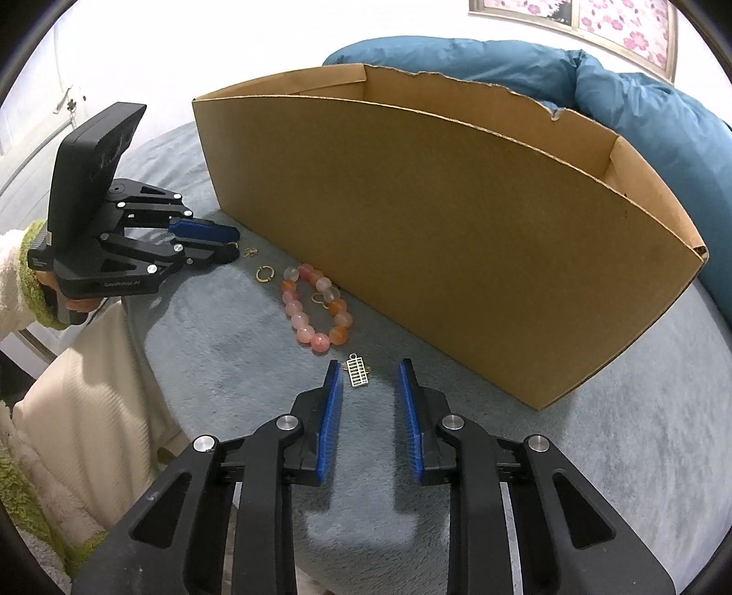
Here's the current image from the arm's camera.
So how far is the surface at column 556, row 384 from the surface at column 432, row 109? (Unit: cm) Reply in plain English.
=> About 28 cm.
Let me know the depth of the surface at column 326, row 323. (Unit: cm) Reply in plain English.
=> 15 cm.
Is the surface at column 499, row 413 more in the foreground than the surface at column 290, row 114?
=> no
